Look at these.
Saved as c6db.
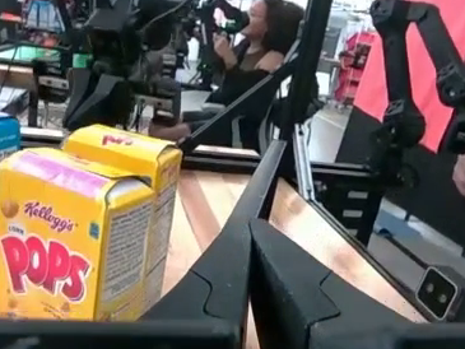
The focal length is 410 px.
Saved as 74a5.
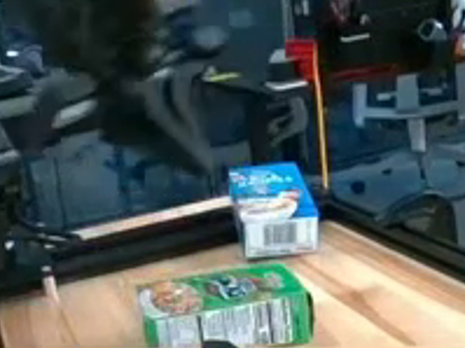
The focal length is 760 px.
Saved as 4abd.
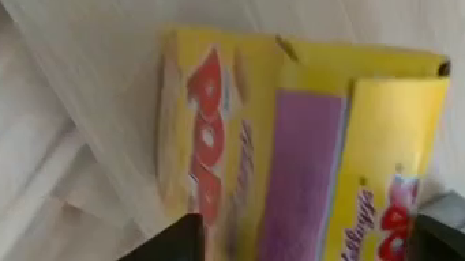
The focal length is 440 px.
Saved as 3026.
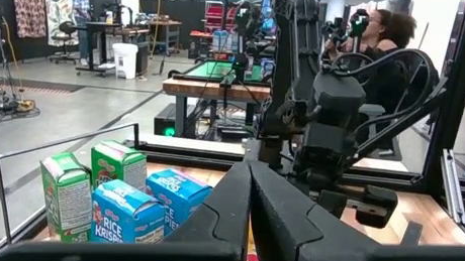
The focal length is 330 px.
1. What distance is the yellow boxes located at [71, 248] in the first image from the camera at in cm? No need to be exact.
The camera is 20 cm from the yellow boxes located at [71, 248] in the first image.
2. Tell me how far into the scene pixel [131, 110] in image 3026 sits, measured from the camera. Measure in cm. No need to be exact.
It's about 353 cm away.
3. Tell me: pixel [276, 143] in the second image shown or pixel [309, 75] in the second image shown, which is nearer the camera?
That would be pixel [309, 75] in the second image shown.
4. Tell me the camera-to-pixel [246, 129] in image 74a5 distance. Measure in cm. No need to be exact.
It's roughly 311 cm from the lens.
